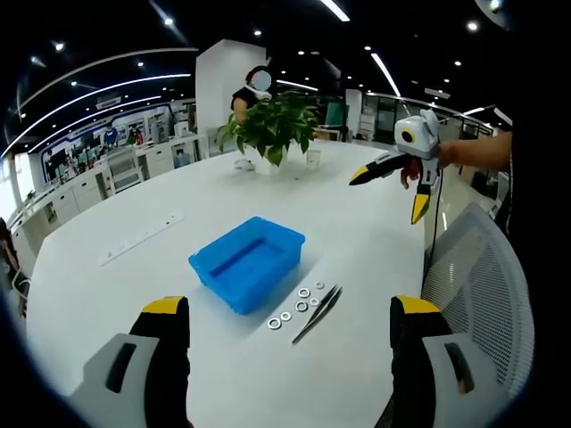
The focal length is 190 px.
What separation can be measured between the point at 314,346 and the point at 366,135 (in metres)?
6.48

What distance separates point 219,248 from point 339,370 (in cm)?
26.7

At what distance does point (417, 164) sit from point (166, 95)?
5.75 meters

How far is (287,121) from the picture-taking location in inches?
23.62

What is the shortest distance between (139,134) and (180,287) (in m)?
5.38

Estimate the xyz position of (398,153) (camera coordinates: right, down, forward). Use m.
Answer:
(0.203, -0.114, 0.298)

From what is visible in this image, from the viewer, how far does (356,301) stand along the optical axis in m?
0.26

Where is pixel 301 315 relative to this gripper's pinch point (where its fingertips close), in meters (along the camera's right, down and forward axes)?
(0.013, 0.085, 0.126)

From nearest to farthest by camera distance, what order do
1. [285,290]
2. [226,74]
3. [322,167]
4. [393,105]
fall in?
1. [285,290]
2. [322,167]
3. [226,74]
4. [393,105]

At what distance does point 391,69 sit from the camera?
330.9 centimetres

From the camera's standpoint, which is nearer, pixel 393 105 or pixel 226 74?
pixel 226 74

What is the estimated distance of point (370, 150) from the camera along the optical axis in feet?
4.58

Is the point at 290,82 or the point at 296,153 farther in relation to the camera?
the point at 290,82

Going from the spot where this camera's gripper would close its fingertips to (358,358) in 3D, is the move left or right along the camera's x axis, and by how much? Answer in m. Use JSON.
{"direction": "right", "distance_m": 0.083}

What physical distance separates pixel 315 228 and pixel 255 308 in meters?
0.24

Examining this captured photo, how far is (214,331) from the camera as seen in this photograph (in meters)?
0.21

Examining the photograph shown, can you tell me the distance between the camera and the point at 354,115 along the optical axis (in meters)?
5.37

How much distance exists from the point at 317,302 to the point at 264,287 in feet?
0.27

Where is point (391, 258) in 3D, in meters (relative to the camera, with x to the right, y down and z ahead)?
(0.207, 0.088, 0.337)

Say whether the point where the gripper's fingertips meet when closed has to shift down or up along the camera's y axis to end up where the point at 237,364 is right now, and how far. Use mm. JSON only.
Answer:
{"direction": "down", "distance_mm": 126}

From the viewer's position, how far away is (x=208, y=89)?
289.2cm

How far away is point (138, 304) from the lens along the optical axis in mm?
218

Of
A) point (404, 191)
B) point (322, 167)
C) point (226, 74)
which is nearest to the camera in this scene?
point (404, 191)

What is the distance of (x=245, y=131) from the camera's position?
2.072 ft

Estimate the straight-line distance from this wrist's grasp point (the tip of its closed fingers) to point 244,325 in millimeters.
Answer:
157

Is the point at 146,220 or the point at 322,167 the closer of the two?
the point at 146,220

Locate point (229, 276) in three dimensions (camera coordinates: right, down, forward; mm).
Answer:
(-102, 106, 299)
